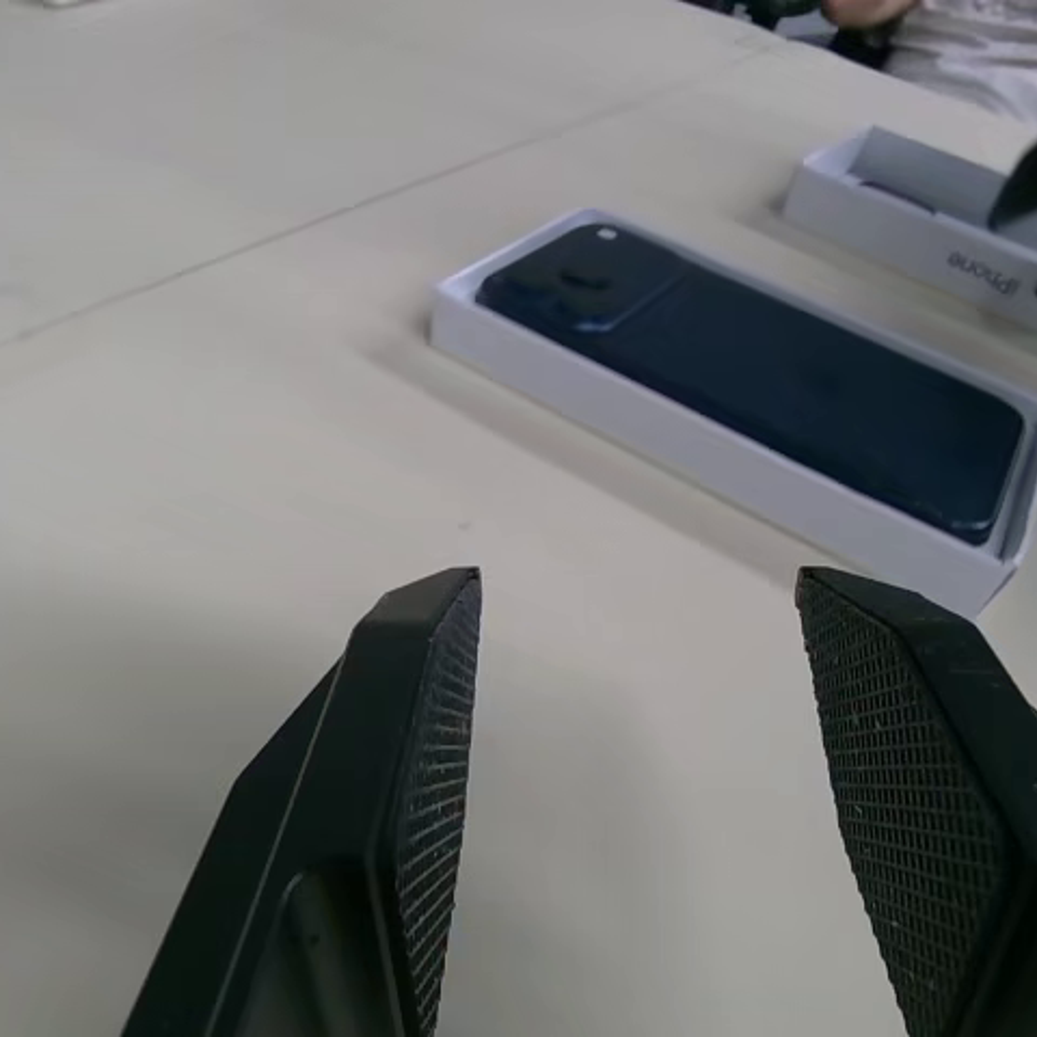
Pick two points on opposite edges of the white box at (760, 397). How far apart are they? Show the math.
Actual size ≈ 17.5 cm
Opposite edges: (469, 265), (1033, 522)
Size in the image = √((1033 - 469)² + (522 - 265)²) = 620 px
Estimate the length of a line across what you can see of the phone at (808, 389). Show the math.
Actual size ≈ 15.6 cm
Opposite edges: (523, 257), (1007, 481)
Size in the image = √((1007 - 523)² + (481 - 257)²) = 533 px
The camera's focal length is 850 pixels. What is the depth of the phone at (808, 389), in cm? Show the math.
Distance = focal length × actual size / size in the image = 850 × 15.6 / 533 = 24.9 cm
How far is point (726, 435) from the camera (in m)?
0.22
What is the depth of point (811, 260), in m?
0.37
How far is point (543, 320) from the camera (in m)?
0.24
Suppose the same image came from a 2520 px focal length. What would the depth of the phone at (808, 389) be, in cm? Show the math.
Distance = focal length × actual size / size in the image = 2520 × 15.6 / 533 = 73.8 cm
